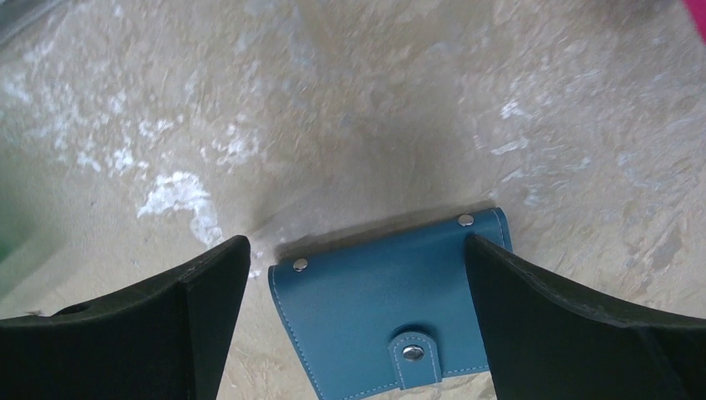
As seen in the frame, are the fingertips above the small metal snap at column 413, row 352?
yes

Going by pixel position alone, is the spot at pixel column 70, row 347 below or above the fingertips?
below

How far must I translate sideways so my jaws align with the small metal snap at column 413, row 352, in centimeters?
2.6cm right

